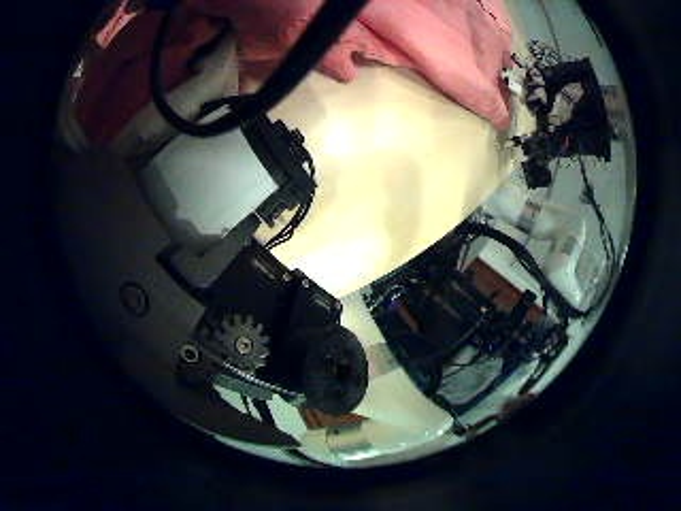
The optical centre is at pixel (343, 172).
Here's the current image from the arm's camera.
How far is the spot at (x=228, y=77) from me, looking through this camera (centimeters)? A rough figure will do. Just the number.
8
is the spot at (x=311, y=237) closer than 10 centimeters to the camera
No.
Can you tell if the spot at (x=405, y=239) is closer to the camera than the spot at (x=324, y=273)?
No.
